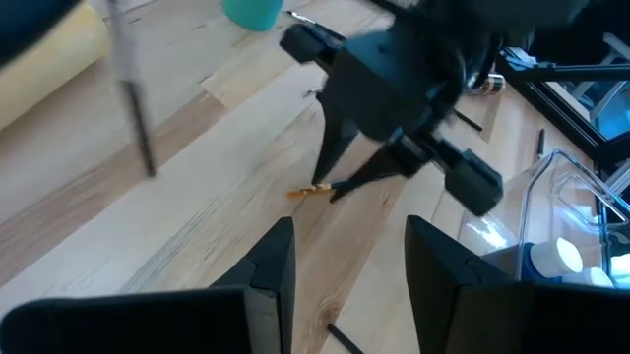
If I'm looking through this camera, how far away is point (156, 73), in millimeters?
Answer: around 268 mm
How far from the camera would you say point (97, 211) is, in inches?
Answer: around 8.0 in
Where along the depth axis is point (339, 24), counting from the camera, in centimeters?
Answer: around 42.5 cm
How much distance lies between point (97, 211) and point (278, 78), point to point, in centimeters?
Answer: around 20.4 cm
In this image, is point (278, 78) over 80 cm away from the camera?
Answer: no
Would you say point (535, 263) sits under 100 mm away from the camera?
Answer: no
